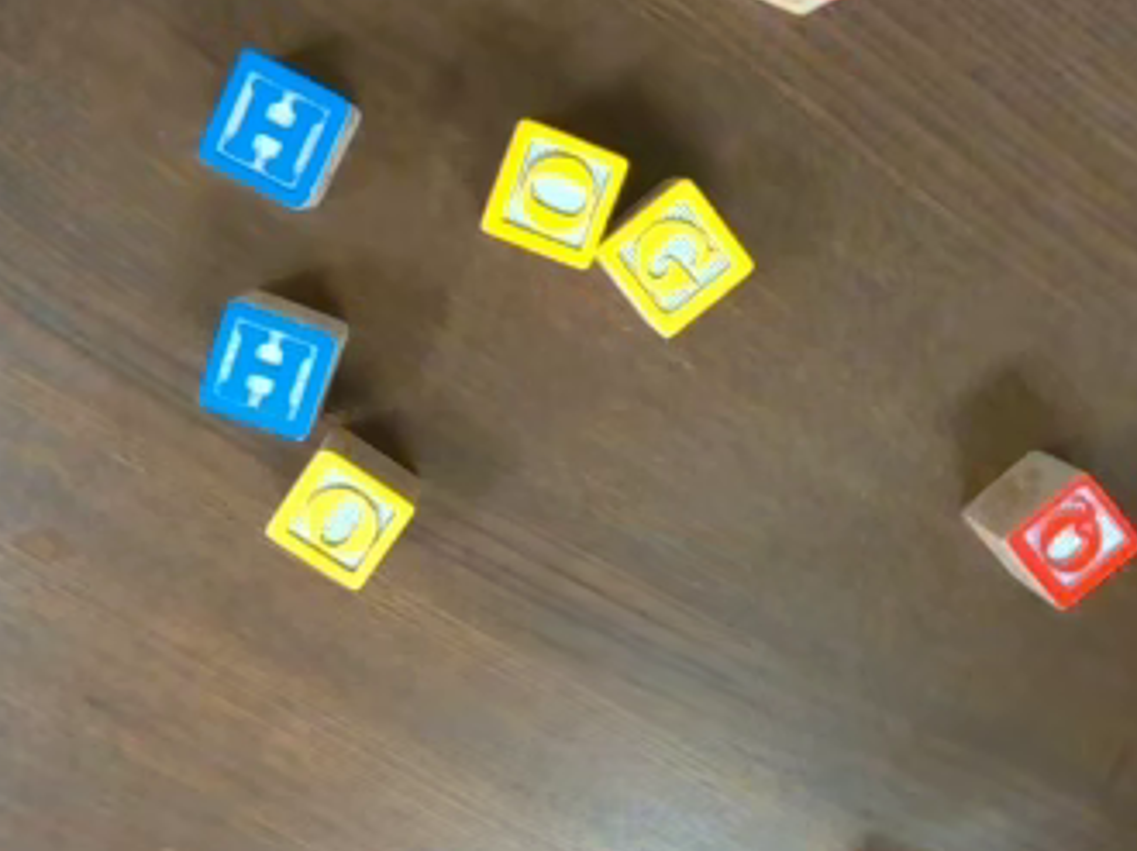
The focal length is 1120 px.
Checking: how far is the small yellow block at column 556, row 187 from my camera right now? Around 0.287 m
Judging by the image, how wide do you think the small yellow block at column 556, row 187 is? Around 0.030 m
